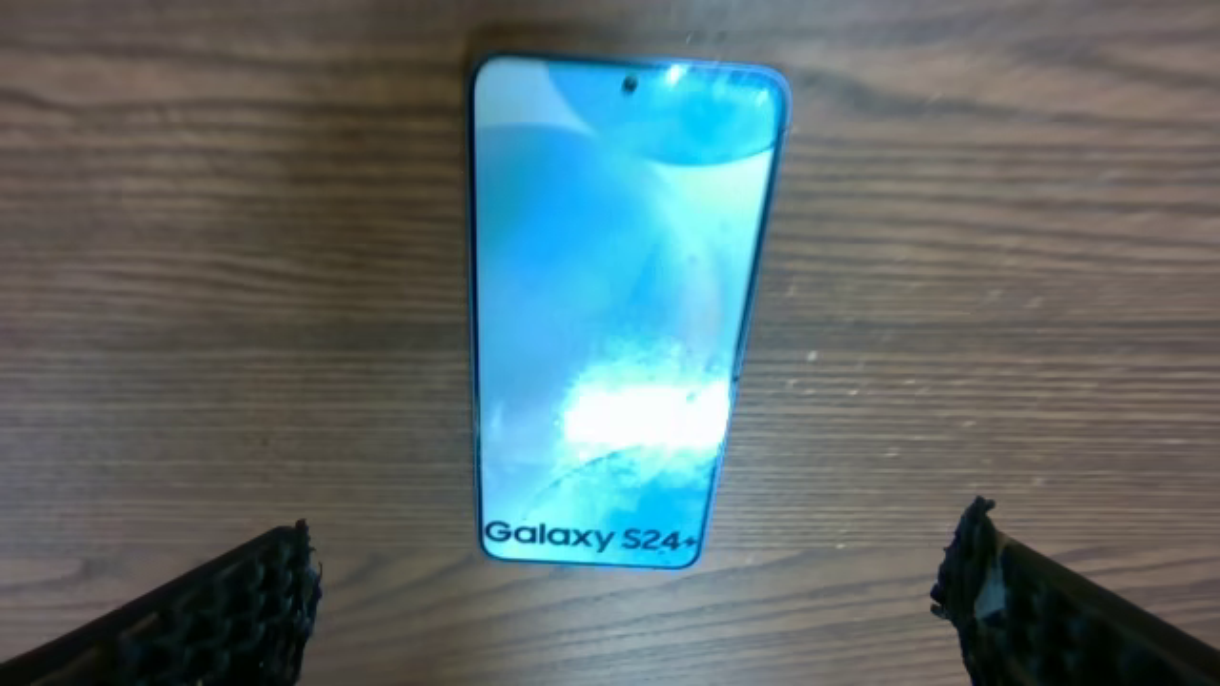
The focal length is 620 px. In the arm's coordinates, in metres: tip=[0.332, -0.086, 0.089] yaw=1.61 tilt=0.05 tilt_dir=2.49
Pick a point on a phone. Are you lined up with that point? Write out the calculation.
Phone: pixel (624, 149)
Spot straight below the gripper: (600, 344)
Offset right in the image ≈ 0.006 m
Offset up in the image ≈ 0.052 m
Image right, in the arm's axes = (cos(yaw), sin(yaw)) = (cos(1.61), sin(1.61)) = (-0.039, 0.999)
Image up, in the arm's axes = (-sin(yaw), cos(yaw)) = (-0.999, -0.039)
Move = offset right × image right + offset up × image up = 0.006 × (-0.039, 0.999) + 0.052 × (-0.999, -0.039) = (-0.052, 0.004) m
New position = tip + move = (0.332, -0.086) + (-0.052, 0.004) = (0.280, -0.082) m
Distance to move = √((-0.052)² + 0.004²) = 0.052 m
Lined up (within 0.02 m)? 0.052 ≥ 0.02, so no
